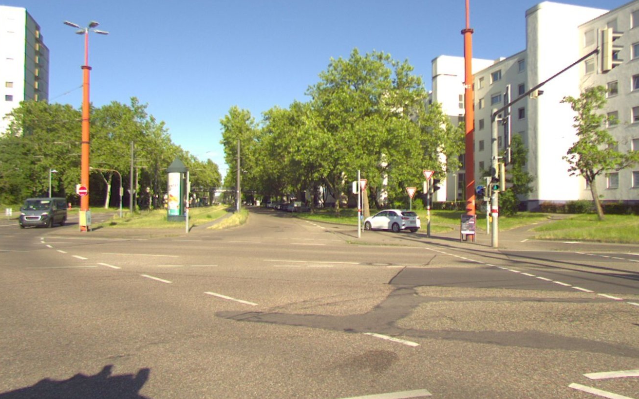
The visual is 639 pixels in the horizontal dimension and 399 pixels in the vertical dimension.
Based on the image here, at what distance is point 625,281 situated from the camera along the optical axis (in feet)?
33.5

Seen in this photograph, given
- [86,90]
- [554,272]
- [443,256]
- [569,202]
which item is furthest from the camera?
[569,202]

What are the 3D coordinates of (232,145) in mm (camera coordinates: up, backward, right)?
(6242, -57338, -10290)

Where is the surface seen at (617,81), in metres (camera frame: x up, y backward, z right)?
(10.47, -43.84, 27.14)

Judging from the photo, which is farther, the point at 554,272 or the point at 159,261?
the point at 159,261

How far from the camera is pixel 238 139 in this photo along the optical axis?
58.6m

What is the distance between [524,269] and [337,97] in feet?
116

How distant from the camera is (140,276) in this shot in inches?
454

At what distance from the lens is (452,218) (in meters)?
50.7

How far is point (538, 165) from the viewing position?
47.8 metres

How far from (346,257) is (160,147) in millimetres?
63969

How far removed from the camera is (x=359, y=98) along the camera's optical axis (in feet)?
155

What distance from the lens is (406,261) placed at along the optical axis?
1554cm

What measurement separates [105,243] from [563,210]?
37727mm

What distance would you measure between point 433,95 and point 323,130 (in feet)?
71.9

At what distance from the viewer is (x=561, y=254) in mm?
18545

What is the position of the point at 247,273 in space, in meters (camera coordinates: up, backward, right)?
(-1.78, -12.08, -1.79)

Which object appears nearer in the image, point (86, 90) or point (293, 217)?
point (86, 90)

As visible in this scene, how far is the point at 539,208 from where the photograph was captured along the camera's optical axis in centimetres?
4779

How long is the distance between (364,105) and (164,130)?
140 ft

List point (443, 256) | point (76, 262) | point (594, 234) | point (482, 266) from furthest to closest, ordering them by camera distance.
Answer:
point (594, 234), point (443, 256), point (76, 262), point (482, 266)

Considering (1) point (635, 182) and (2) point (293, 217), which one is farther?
(2) point (293, 217)

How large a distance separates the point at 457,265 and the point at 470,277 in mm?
2956
